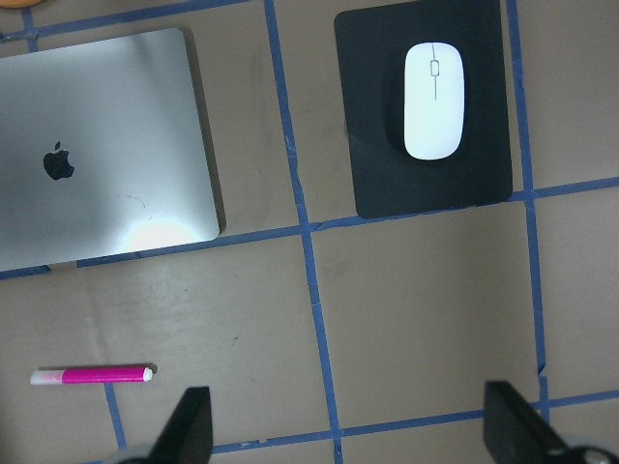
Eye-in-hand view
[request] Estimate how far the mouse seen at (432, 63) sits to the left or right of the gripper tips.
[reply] Roughly 10.4 centimeters to the right.
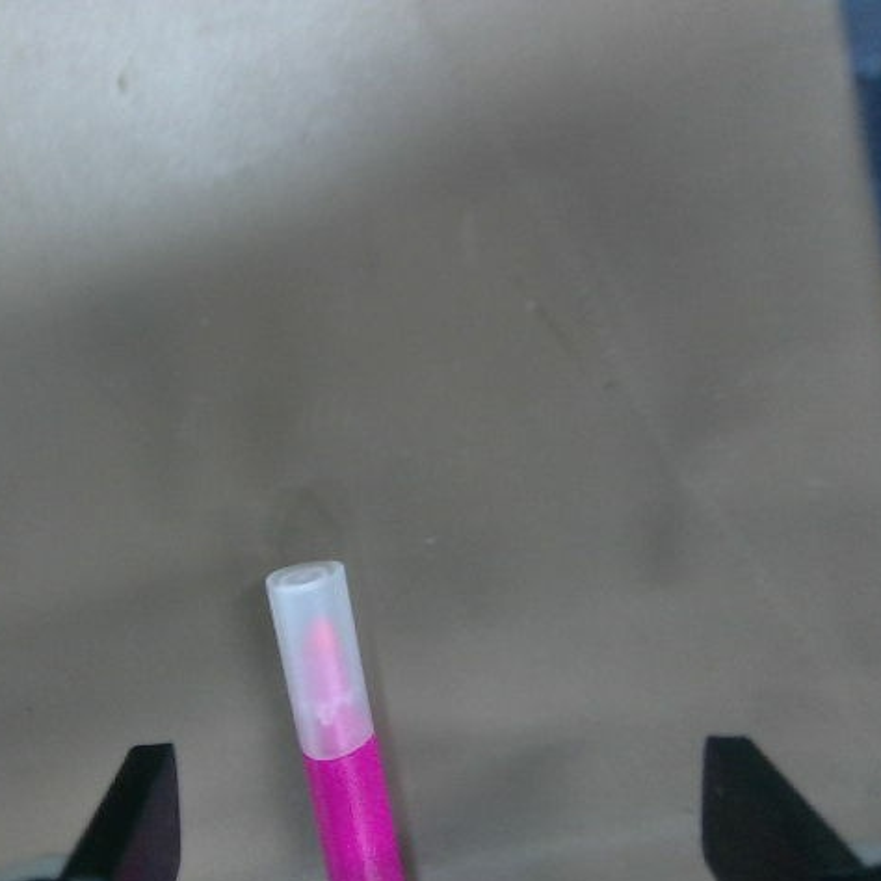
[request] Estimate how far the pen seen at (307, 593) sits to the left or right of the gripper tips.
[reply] Roughly 2.4 centimeters to the left.
